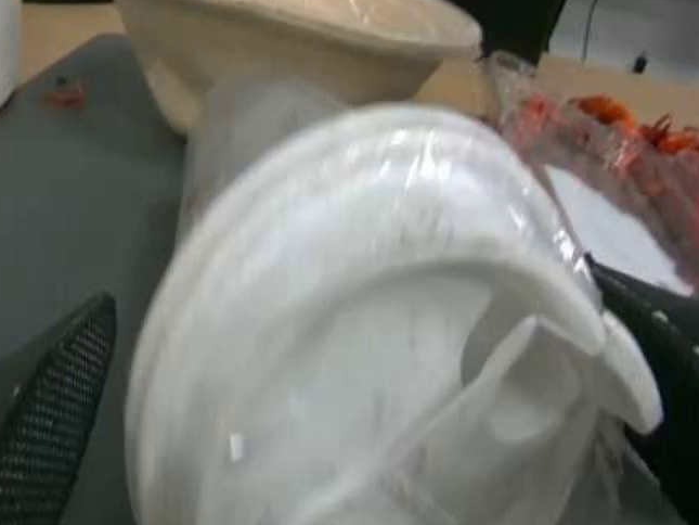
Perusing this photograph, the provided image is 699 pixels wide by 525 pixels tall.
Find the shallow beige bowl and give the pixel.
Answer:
[276, 13]

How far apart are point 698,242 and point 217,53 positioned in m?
0.219

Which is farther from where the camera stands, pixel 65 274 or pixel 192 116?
pixel 192 116

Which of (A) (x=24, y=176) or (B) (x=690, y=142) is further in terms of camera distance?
(B) (x=690, y=142)

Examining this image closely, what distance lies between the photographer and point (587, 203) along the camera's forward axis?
0.790 feet

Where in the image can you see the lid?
[374, 360]

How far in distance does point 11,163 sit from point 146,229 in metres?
0.078

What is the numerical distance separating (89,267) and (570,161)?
0.761ft

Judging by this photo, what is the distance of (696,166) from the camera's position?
29.5 cm

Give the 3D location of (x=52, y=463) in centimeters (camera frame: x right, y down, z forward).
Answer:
(-5.2, 2.6, 8.6)

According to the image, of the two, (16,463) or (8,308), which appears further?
(8,308)

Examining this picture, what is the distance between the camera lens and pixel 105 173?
0.784 ft

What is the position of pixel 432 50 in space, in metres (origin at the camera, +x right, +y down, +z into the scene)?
(0.036, -0.071, 0.237)

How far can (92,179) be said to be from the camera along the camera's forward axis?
23.2 cm

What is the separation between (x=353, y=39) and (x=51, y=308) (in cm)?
14.2

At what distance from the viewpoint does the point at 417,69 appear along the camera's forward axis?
0.828 feet

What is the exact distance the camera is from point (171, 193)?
239 mm

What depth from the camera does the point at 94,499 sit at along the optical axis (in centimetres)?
12.7

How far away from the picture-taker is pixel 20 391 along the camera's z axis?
3.09 inches
